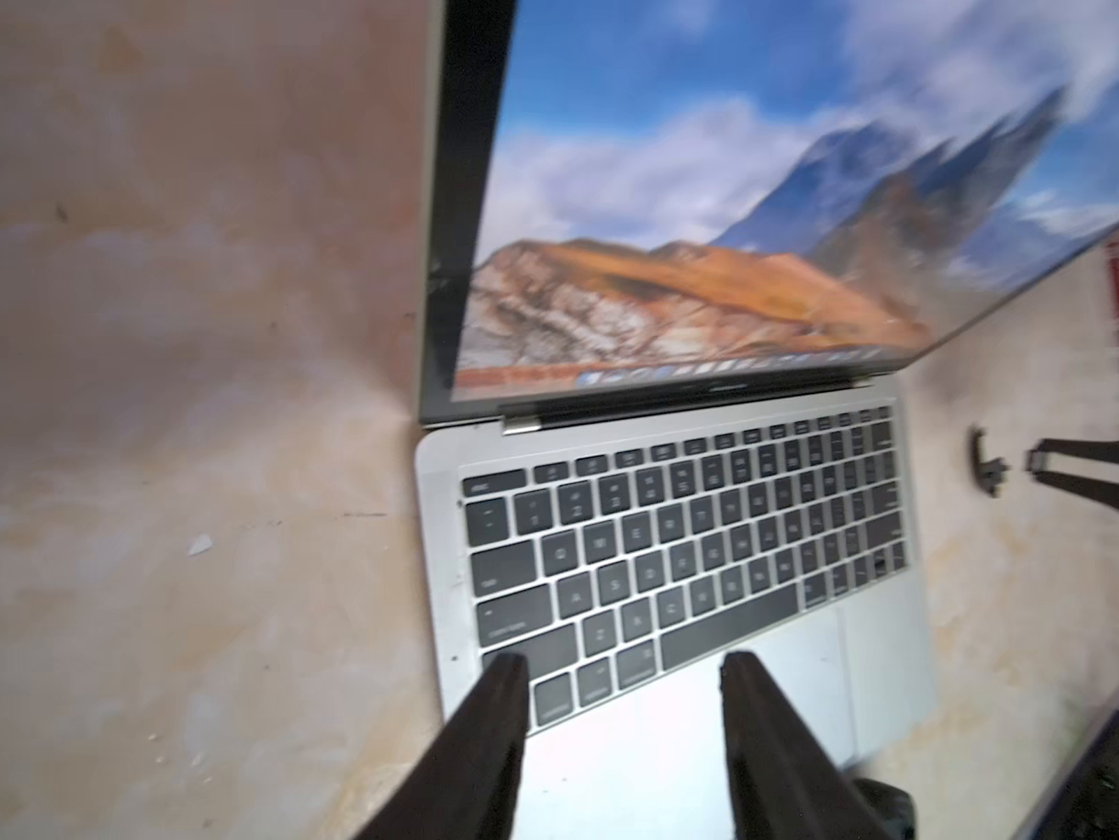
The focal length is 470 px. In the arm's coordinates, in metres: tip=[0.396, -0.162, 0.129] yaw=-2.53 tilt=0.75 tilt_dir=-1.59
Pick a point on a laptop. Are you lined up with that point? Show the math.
Laptop: pixel (727, 217)
Going straight down, the gripper lands at: (488, 577)
Gap right in the picture ≈ 0.032 m
Gap up in the picture ≈ 0.100 m
Picture right, in the arm's axes = (cos(yaw), sin(yaw)) = (cos(-2.53), sin(-2.53)) = (-0.819, -0.574)
Picture up, in the arm's axes = (-sin(yaw), cos(yaw)) = (0.574, -0.819)
Move = gap right × picture right + gap up × picture up = 0.032 × (-0.819, -0.574) + 0.100 × (0.574, -0.819) = (0.031, -0.100) m
New position = tip + move = (0.396, -0.162) + (0.031, -0.100) = (0.427, -0.262) m
Distance to move = √(0.031² + (-0.100)²) = 0.105 m
Lined up (within 0.02 m)? 0.105 ≥ 0.02, so no
